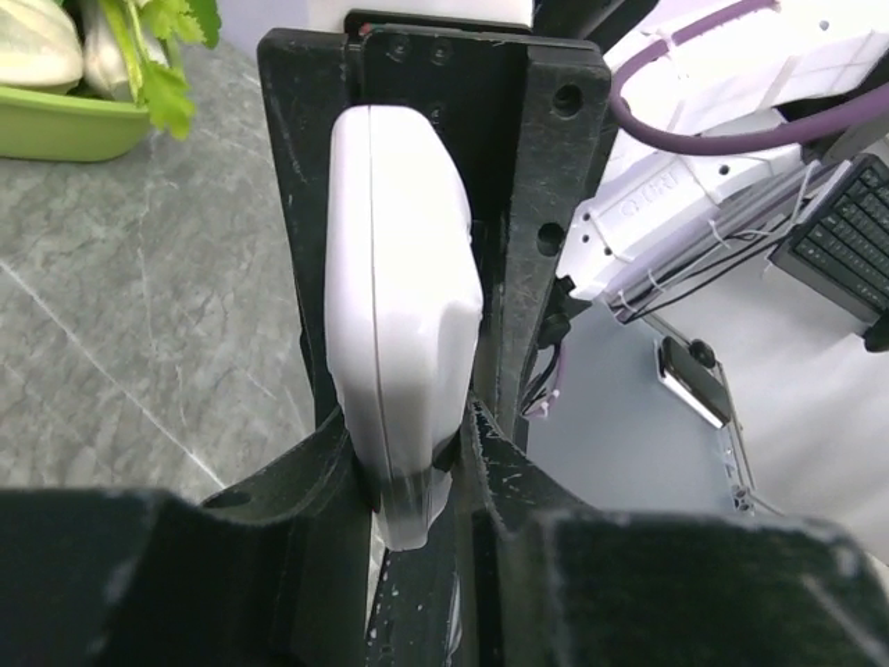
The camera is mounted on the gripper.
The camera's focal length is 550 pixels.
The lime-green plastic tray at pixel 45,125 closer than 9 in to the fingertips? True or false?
false
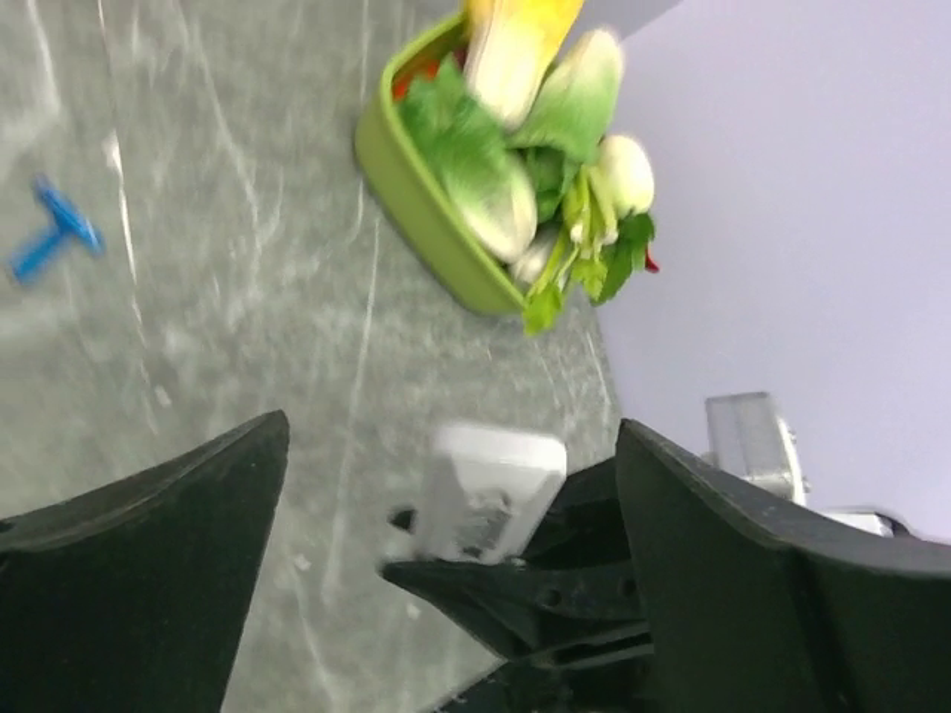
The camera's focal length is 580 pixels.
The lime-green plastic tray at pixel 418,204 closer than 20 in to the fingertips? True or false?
true
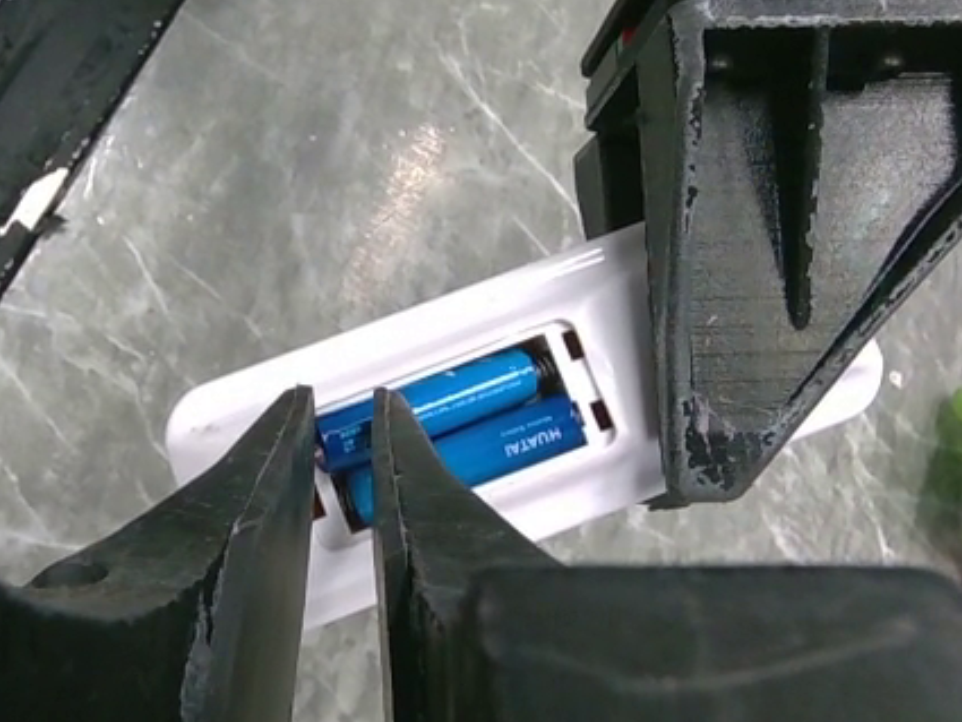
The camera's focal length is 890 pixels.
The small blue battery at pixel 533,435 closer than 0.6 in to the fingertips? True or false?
false
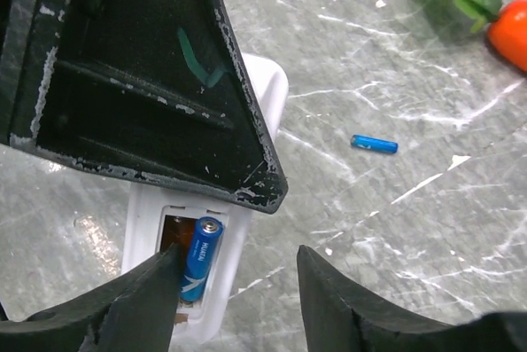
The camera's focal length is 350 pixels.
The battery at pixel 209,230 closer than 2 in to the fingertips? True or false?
true
